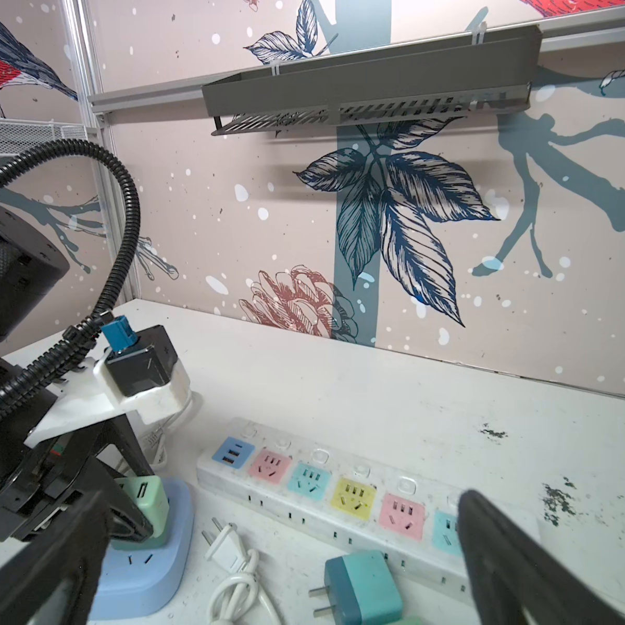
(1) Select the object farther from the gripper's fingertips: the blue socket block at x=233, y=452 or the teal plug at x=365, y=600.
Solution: blue socket block
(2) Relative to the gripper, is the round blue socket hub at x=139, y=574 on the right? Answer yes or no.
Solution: no
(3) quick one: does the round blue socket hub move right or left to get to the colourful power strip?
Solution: right
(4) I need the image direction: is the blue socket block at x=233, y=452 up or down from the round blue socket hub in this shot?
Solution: up
